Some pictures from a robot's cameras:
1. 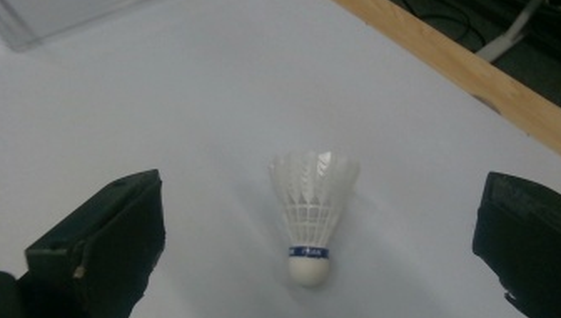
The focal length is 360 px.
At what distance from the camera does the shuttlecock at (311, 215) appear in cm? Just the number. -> 22.4
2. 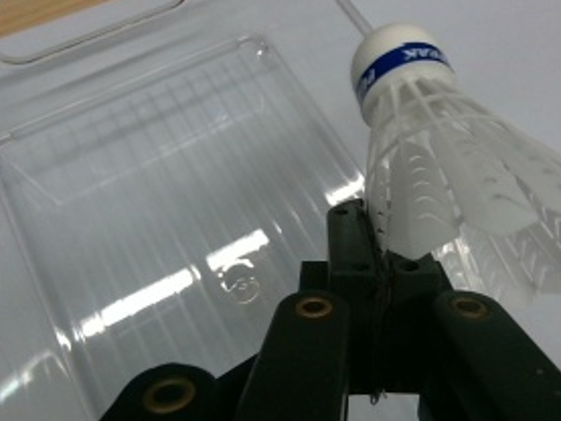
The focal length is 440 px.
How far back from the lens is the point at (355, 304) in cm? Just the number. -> 8.2
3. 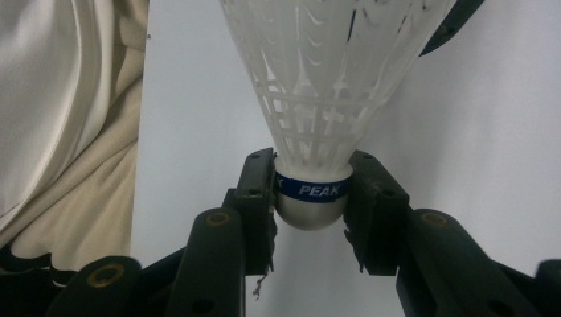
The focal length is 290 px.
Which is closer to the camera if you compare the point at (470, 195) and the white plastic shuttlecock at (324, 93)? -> white plastic shuttlecock at (324, 93)
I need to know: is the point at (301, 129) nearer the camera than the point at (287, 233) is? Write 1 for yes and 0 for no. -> 1
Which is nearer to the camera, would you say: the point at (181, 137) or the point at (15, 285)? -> point at (181, 137)
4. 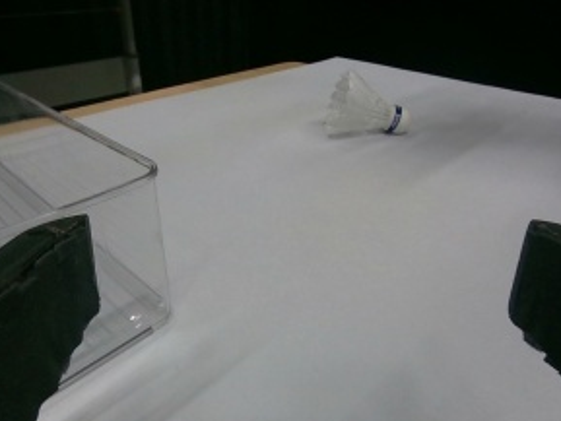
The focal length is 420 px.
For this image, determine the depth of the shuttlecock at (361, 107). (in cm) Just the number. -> 39.3
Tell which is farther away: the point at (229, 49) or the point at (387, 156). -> point at (229, 49)
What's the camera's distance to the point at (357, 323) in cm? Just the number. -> 20.3
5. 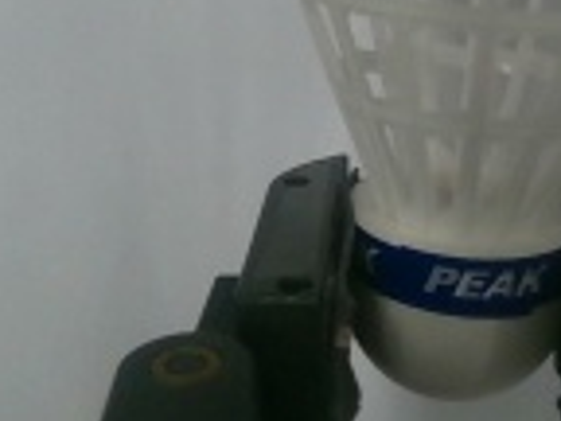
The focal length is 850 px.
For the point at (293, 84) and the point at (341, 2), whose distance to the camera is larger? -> point at (293, 84)
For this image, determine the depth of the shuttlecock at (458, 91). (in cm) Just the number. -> 6.0
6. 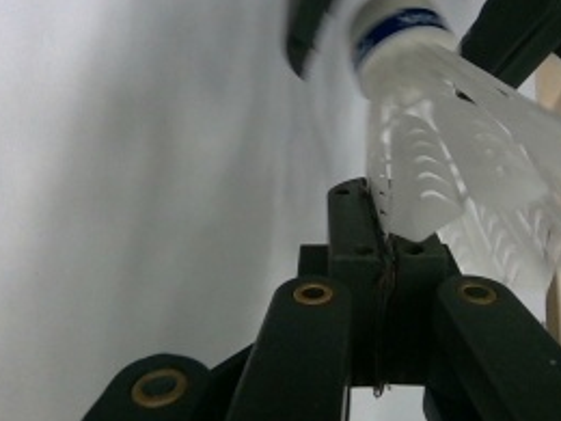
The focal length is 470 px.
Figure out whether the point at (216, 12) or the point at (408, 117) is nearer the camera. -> point at (408, 117)
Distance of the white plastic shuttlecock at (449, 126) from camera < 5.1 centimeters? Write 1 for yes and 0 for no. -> 0
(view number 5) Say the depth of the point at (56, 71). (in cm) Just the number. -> 16.5
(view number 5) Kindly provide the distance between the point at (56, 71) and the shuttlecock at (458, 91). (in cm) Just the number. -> 11.9
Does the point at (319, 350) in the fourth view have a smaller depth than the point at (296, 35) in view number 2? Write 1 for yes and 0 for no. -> 1
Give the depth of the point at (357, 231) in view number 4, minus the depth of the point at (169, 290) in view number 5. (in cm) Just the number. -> 10.2
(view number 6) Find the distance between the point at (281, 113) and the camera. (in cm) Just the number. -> 19.9
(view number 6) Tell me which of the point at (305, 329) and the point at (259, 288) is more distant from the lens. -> point at (259, 288)
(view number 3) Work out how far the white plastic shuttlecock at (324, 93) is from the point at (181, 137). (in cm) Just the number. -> 13.3
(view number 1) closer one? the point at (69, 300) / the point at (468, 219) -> point at (69, 300)
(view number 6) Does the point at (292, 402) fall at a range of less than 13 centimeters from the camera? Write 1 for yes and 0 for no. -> 1
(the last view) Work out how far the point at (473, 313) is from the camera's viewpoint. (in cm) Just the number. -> 6.8
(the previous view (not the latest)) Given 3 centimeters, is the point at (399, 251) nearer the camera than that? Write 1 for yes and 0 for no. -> 0
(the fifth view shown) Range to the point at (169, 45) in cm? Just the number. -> 16.3
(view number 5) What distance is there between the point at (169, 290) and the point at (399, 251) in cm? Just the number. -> 10.6
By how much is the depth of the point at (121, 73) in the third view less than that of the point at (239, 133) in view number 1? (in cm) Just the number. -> 9.0
